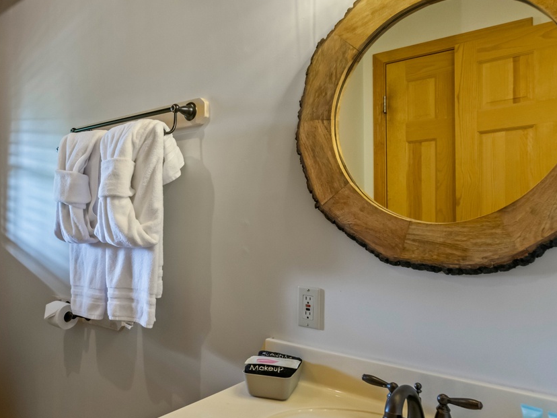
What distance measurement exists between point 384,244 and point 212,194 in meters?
0.60

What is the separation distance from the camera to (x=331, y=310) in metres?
1.28

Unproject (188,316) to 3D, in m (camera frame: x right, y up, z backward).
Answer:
(-0.31, -0.36, -1.57)

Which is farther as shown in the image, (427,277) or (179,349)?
(179,349)

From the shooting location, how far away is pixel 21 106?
2.27 meters

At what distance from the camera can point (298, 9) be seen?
1.38 m

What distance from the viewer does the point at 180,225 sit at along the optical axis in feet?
5.32

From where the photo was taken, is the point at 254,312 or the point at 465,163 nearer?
the point at 465,163

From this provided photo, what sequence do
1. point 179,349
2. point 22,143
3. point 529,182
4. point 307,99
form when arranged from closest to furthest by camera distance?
point 529,182
point 307,99
point 179,349
point 22,143

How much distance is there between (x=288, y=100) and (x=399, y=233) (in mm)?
490

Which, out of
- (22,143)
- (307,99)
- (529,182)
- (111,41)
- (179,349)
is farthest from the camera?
(22,143)

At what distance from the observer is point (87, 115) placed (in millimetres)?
1937

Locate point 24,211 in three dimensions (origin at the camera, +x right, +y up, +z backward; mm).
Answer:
(-1253, -11, -2211)

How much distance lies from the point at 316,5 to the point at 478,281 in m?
0.80

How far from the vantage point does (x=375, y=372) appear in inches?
46.7

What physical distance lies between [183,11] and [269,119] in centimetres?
55

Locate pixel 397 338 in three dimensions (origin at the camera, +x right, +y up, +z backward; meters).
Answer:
(0.27, -0.31, -1.19)

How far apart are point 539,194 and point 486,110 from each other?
0.66 feet

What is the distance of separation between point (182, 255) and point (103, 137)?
0.48 metres

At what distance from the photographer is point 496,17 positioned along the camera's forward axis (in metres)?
1.10

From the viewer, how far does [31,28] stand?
2.25 meters

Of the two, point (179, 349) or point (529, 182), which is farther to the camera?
point (179, 349)

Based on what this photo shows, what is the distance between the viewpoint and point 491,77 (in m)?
1.09
